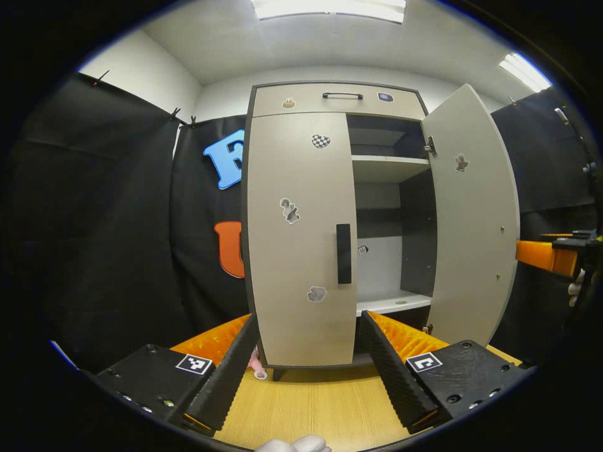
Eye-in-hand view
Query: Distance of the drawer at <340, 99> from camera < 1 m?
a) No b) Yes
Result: b
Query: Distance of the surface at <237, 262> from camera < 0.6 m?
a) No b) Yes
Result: a
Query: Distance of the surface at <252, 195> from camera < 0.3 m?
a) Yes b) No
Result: b
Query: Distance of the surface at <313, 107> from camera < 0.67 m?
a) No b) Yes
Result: b
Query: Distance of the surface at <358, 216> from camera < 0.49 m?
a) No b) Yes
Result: a
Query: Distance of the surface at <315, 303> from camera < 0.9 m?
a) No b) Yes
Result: b
